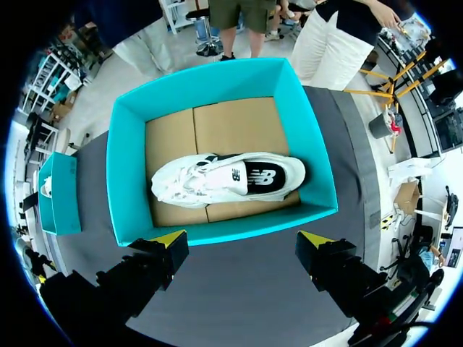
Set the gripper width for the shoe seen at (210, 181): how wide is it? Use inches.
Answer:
2.8 inches
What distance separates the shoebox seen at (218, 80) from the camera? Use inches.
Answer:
10.4 inches
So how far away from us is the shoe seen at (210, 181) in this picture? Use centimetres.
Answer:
23.6 centimetres
